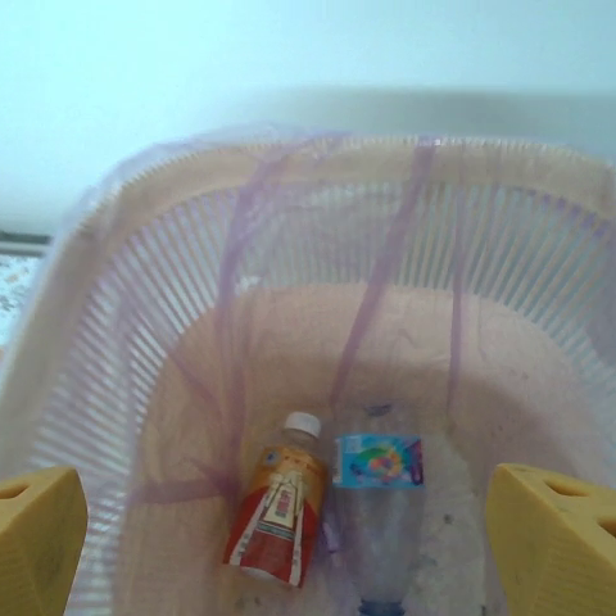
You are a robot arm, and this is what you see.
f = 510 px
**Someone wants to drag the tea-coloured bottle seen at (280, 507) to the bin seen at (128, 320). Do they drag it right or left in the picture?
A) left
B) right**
A

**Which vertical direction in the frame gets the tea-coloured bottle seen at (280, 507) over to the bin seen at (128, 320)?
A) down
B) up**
B

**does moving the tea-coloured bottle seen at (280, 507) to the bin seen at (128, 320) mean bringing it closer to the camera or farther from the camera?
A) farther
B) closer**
B

